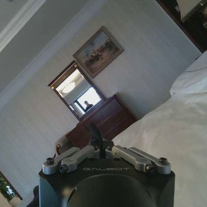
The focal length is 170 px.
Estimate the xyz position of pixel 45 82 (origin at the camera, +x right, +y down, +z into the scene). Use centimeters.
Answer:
(-120.1, -43.4, 343.0)

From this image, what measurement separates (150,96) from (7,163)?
3.481m

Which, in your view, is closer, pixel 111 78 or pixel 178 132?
pixel 178 132

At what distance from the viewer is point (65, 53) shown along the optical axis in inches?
130.77

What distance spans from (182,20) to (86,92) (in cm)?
197.7

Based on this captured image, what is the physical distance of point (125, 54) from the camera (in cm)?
318.1

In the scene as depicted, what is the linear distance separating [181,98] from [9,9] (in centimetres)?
232.2

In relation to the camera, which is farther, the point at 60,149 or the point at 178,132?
the point at 60,149

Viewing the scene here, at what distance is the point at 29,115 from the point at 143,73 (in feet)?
8.196

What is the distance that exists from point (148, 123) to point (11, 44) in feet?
7.900

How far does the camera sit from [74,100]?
3.369 metres

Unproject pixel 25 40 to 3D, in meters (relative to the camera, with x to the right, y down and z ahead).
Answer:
(-1.262, -1.020, 2.655)

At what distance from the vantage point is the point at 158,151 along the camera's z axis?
24.14 inches

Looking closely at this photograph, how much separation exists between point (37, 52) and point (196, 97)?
309.6 cm

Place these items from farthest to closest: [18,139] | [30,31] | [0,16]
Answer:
1. [18,139]
2. [30,31]
3. [0,16]

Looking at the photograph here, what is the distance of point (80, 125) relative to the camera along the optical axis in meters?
2.941

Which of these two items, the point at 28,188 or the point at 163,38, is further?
the point at 28,188

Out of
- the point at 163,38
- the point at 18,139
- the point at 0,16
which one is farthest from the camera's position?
the point at 18,139

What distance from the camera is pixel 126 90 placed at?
324.8 cm

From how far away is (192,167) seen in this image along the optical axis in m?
0.432

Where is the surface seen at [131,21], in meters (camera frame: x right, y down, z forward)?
(0.503, -1.488, 3.110)

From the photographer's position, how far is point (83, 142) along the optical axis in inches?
116.72

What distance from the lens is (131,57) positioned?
3172 mm
